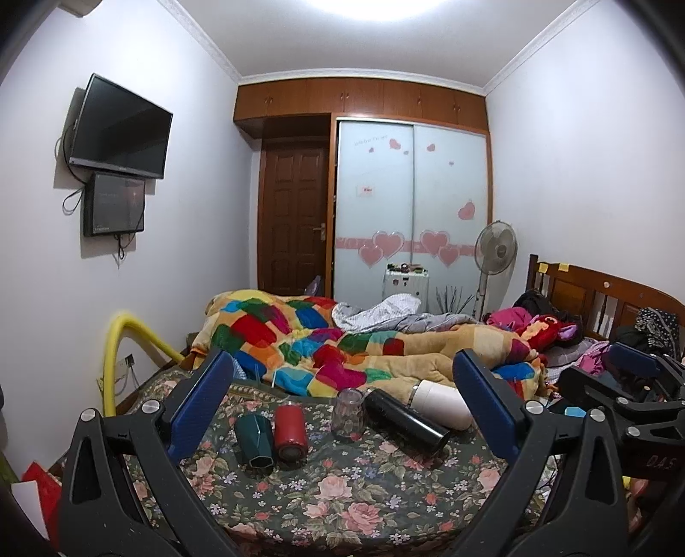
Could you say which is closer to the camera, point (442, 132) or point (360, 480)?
point (360, 480)

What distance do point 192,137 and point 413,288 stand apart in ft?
7.01

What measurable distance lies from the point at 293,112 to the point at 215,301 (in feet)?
6.41

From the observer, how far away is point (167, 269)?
151.3 cm

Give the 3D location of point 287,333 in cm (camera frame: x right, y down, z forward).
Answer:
(-23.1, 24.0, 107.2)

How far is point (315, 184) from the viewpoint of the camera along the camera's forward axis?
9.531 feet

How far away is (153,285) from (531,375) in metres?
1.99

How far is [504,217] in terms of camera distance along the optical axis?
2011 mm

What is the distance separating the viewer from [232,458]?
1.214 feet

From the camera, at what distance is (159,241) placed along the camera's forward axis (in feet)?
4.57

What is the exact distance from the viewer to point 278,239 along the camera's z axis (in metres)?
3.05

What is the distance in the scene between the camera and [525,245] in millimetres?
1689

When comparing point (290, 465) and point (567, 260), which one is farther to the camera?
point (567, 260)

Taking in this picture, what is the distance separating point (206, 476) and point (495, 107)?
121.08 inches

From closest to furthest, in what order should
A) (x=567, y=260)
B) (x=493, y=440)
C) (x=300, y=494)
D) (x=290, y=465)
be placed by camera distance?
1. (x=493, y=440)
2. (x=300, y=494)
3. (x=290, y=465)
4. (x=567, y=260)

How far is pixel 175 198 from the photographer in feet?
5.00

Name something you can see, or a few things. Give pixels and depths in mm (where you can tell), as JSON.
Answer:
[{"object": "colourful patchwork quilt", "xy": [342, 342]}, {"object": "floral bedspread", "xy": [342, 493], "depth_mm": 320}, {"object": "red cup", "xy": [290, 431], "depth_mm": 406}, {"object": "black flask", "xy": [404, 421], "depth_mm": 431}, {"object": "clear glass cup", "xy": [348, 413]}, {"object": "yellow padded rail", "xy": [110, 366]}]

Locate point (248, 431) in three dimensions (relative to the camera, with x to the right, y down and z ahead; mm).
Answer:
(-166, 272, 381)
